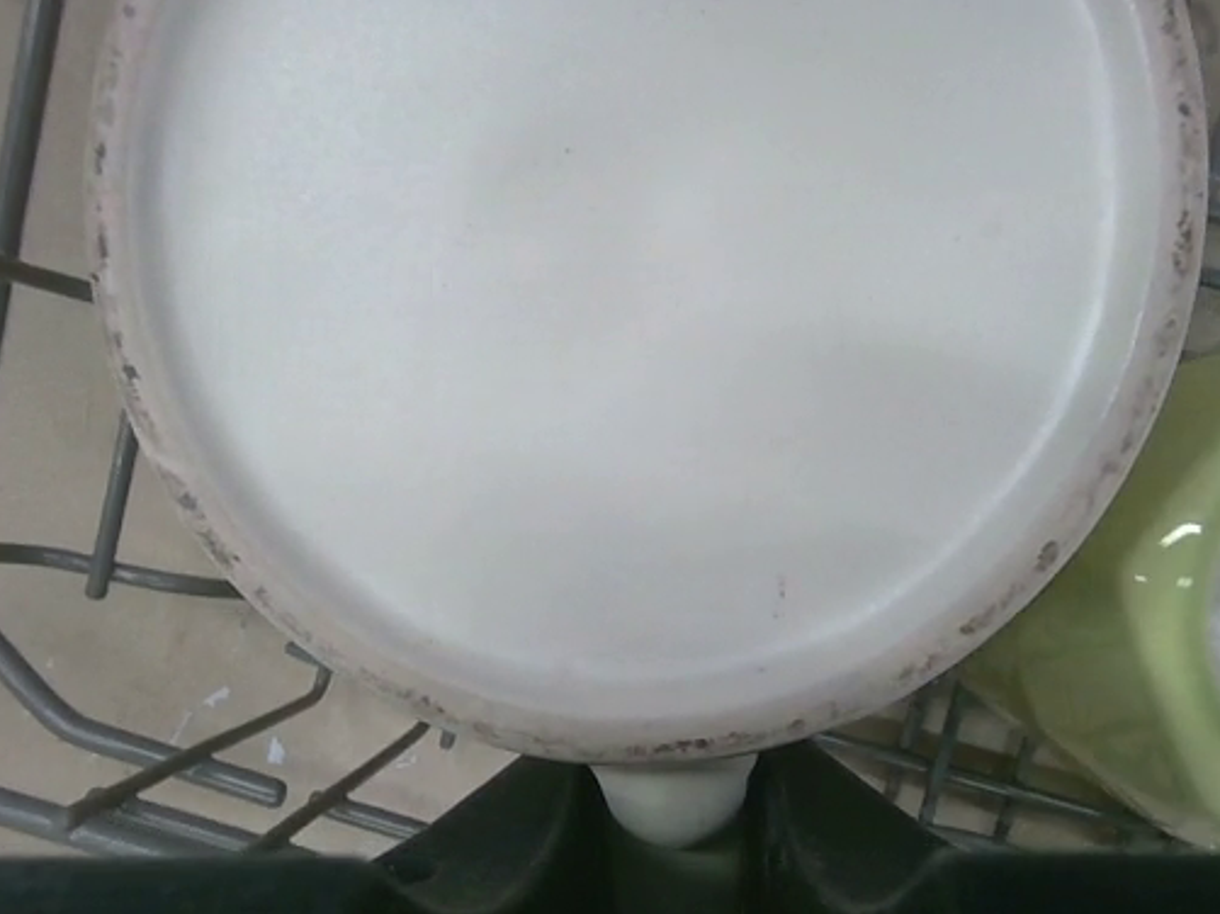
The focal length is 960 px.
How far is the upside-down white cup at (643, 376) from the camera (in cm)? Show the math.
Physical span ≈ 9.7 cm
Endpoints: (117, 376), (1170, 376)
Span in the image = 1170 - 117 = 1053 px
Depth = focal length · physical span / span in the image = 960 · 9.7 / 1053 = 8.8 cm
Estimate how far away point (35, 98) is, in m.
0.242
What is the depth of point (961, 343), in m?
0.085
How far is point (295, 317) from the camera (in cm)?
9.0
